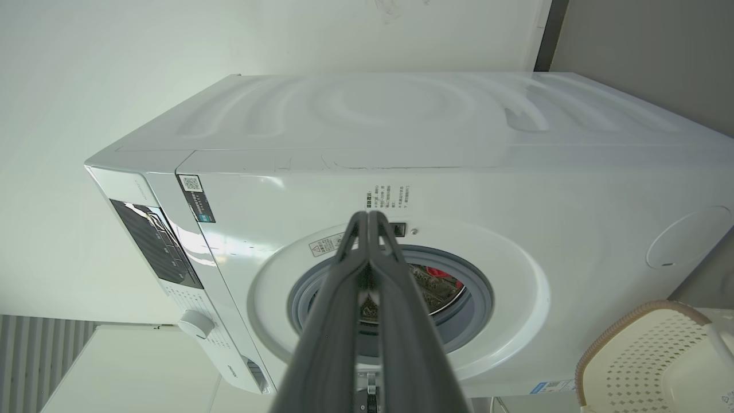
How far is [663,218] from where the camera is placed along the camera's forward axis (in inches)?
13.46

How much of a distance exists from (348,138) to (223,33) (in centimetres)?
64.3

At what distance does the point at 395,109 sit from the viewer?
1.504 ft

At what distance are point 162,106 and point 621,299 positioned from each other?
3.874 feet

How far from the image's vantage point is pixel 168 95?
82.9 cm

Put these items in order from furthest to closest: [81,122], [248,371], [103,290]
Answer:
1. [103,290]
2. [81,122]
3. [248,371]

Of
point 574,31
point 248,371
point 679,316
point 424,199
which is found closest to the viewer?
point 424,199

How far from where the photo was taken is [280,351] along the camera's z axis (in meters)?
0.548

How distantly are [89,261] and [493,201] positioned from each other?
163.4cm

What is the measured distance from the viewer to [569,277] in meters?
0.400

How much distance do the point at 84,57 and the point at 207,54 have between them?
1.179 feet

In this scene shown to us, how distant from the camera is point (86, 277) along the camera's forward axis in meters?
1.260

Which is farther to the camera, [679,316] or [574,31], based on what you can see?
[574,31]

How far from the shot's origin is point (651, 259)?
385mm

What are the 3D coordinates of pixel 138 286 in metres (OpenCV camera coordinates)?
(-1.062, 0.388, 1.294)

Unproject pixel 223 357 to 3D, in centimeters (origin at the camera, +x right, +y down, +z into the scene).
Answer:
(-28.0, 30.4, 55.0)

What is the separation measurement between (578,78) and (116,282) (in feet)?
6.181

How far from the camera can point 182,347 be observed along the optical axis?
4.453ft

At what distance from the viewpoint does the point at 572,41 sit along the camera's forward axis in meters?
0.701

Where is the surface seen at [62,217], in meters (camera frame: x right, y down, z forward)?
(-1.192, 0.057, 1.063)

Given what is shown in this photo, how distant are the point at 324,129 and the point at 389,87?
25.0cm

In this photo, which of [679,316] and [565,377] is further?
[565,377]

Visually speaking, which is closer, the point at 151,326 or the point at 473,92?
the point at 473,92
